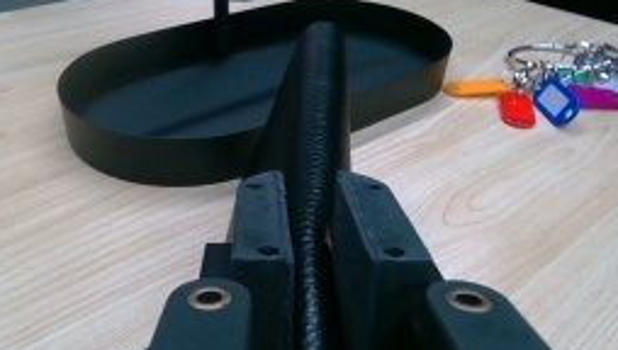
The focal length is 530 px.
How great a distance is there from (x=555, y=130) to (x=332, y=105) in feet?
0.763

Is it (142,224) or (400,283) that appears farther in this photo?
(142,224)

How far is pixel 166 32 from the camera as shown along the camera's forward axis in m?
0.381

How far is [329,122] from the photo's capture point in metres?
0.183

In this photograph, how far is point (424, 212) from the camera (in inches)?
11.03

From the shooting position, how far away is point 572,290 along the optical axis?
0.243 metres

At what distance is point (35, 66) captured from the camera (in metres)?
0.390

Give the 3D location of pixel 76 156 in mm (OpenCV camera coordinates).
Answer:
(-135, -11, 295)

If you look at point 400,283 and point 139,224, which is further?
point 139,224

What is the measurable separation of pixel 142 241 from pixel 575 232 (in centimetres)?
21.4

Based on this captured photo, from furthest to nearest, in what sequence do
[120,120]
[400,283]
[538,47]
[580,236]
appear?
[538,47] > [120,120] > [580,236] > [400,283]

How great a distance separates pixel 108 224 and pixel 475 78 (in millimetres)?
302

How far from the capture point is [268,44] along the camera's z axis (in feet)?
1.477

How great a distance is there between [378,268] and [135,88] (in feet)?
1.071

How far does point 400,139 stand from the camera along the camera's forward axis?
1.113ft

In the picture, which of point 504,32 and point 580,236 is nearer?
point 580,236

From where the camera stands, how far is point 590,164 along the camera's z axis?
0.332 m

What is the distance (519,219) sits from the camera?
282 mm

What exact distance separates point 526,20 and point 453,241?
376 millimetres

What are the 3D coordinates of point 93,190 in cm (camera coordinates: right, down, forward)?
(-11.5, 0.8, 27.2)

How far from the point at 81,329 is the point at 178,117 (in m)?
0.172

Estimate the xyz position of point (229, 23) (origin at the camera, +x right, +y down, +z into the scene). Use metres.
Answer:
(-0.062, -0.118, 0.408)

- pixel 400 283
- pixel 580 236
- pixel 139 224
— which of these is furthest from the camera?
pixel 580 236
